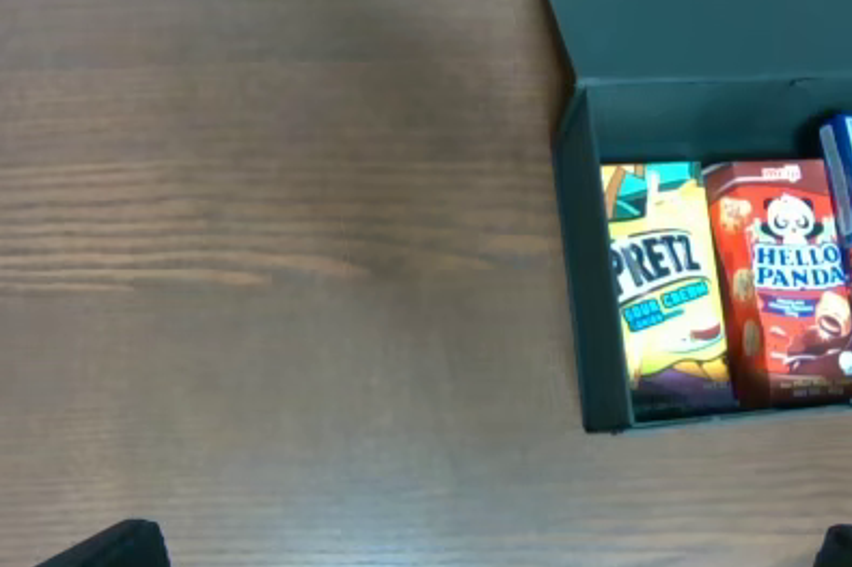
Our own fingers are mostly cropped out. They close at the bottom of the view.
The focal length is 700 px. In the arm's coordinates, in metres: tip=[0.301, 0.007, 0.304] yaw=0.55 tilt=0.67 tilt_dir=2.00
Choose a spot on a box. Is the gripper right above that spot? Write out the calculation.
Box: at (734, 46)
Where the gripper would land: (427, 485)
Error right in the picture ~ 0.164 m
Error up in the picture ~ 0.244 m
Picture right, in the arm's axes = (cos(yaw), sin(yaw)) = (cos(0.55), sin(0.55)) = (0.853, 0.523)
Picture up, in the arm's axes = (-sin(yaw), cos(yaw)) = (-0.523, 0.853)
Move = error right * picture right + error up * picture up = 0.164 * (0.853, 0.523) + 0.244 * (-0.523, 0.853) = (0.012, 0.294) m
Goal = tip + move = (0.301, 0.007) + (0.012, 0.294) = (0.313, 0.301) m
Distance to move = sqrt(0.012**2 + 0.294**2) = 0.294 m
Lined up (within 0.02 m)? 0.294 >= 0.02, so no
